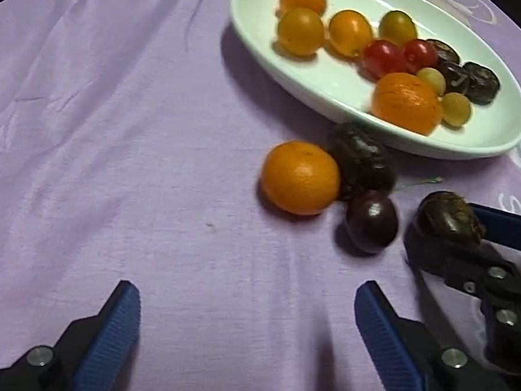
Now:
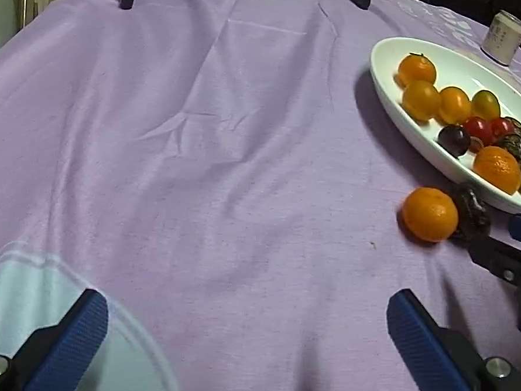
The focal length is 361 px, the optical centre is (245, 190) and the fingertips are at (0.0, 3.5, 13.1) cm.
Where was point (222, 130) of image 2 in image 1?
[47, 113]
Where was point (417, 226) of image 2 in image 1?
[277, 194]
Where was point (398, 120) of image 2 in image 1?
[261, 58]
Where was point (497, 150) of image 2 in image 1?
[402, 76]
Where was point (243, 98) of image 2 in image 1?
[82, 71]
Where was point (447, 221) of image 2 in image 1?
[318, 183]
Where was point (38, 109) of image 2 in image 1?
out of view
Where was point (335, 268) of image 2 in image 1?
[154, 265]
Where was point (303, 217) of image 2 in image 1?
[121, 202]
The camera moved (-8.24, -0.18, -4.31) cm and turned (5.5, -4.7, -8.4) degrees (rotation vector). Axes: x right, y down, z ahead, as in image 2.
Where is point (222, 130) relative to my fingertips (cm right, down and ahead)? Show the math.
In image 1: (47, 113)
Lens distortion: too large to triangulate
Depth by eye ≈ 25.4 cm
Right of the camera = (x - centre x) × depth / focal length = (222 - 245) × 25.4 / 361 = -1.6 cm
Down from the camera = (y - centre y) × depth / focal length = (130 - 190) × 25.4 / 361 = -4.2 cm
From the fingertips = (right, down, depth) - fingertips = (-1.6, -4.2, 25.4) - (0.0, 3.5, 13.1) = (-1.6, -7.7, 12.3) cm
Between the fingers? no
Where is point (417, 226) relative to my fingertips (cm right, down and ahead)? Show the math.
In image 1: (277, 194)
Lens distortion: too large to triangulate
Depth by eye ≈ 20.6 cm
Right of the camera ≈ 10.7 cm
Down from the camera ≈ 2.3 cm
From the fingertips = (right, down, depth) - fingertips = (10.7, 2.3, 20.6) - (0.0, 3.5, 13.1) = (10.7, -1.2, 7.5) cm
Between the fingers? no
